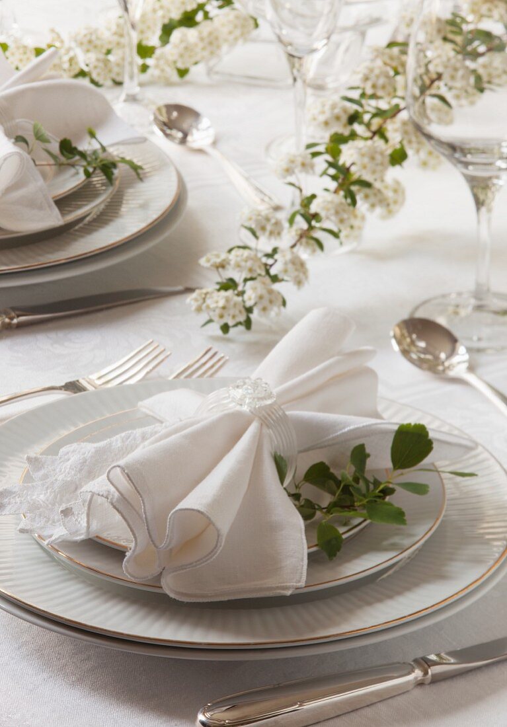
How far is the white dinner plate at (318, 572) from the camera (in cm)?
111.8
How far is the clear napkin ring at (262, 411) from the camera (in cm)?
115.6
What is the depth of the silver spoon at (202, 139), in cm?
175.1
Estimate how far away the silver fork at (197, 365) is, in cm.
132.4
